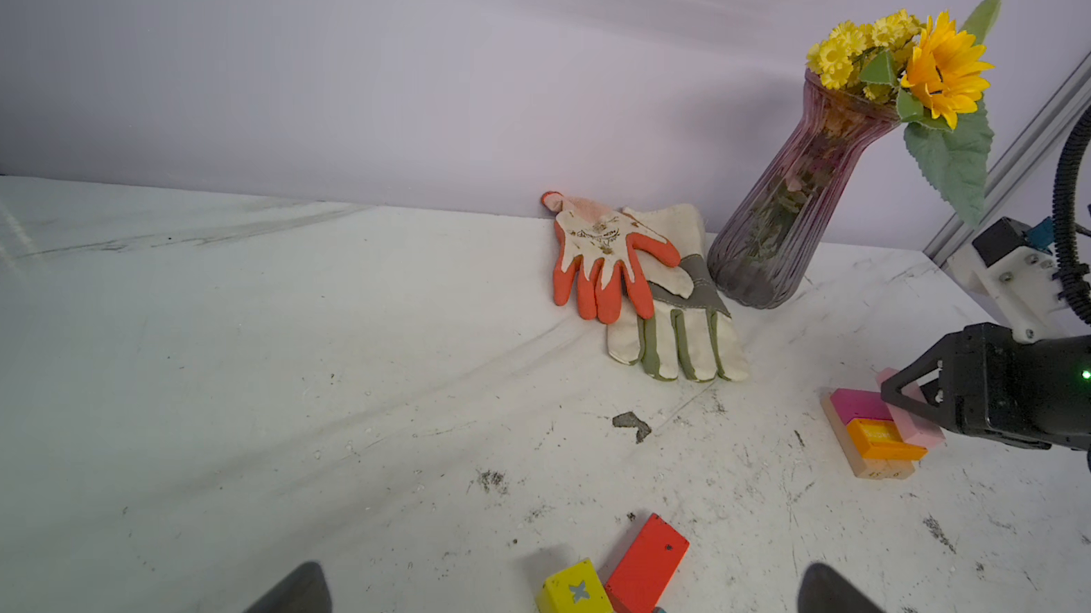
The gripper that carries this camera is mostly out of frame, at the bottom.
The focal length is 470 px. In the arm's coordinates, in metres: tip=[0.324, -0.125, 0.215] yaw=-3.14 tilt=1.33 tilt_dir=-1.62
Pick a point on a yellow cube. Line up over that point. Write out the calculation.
Yellow cube: pixel (574, 599)
Spot straight below the gripper: below the picture
Gap right in the picture ≈ 0.042 m
Gap up in the picture ≈ 0.063 m
Picture right, in the arm's axes = (cos(yaw), sin(yaw)) = (cos(-3.14), sin(-3.14)) = (-1.000, -0.002)
Picture up, in the arm's axes = (-sin(yaw), cos(yaw)) = (0.002, -1.000)
Move = gap right * picture right + gap up * picture up = 0.042 * (-1.000, -0.002) + 0.063 * (0.002, -1.000) = (-0.042, -0.063) m
Target = tip + move = (0.324, -0.125) + (-0.042, -0.063) = (0.282, -0.188) m
Length of the move = sqrt((-0.042)^2 + (-0.063)^2) = 0.076 m
Lined up to begin with (within 0.02 m)? 0.076 >= 0.02, so no
